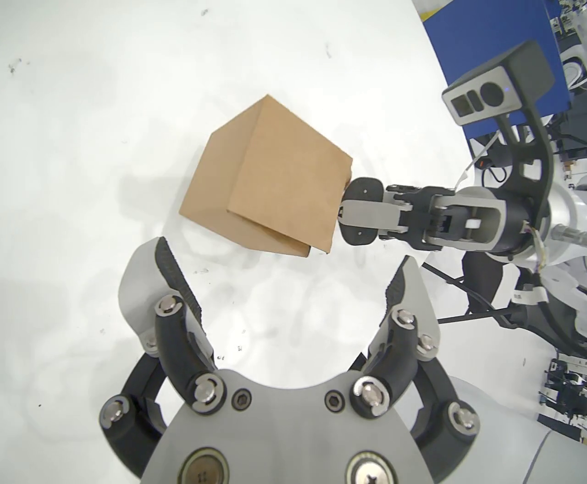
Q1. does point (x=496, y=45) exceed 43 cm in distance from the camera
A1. Yes

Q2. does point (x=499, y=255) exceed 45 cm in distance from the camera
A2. No

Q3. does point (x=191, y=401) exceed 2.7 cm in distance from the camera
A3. Yes

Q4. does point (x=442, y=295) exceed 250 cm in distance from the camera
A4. No

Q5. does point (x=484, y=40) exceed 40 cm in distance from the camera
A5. Yes

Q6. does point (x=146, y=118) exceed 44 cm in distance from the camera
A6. No

